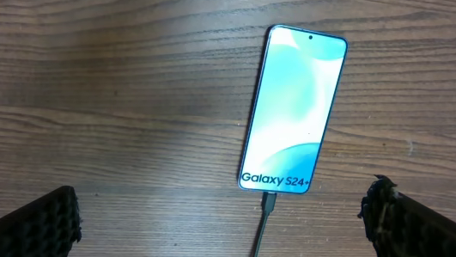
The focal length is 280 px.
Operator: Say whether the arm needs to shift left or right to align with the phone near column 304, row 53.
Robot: Right
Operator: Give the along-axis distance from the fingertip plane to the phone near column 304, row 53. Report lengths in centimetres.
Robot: 17.0 cm
